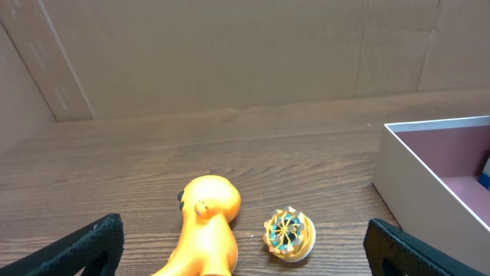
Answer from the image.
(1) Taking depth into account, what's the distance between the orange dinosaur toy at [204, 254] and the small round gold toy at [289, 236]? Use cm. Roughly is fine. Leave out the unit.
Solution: 9
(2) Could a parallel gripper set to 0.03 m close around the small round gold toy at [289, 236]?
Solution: No.
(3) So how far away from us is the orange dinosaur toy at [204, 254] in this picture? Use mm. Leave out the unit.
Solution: 203
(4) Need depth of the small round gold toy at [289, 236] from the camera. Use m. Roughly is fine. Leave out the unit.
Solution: 0.25
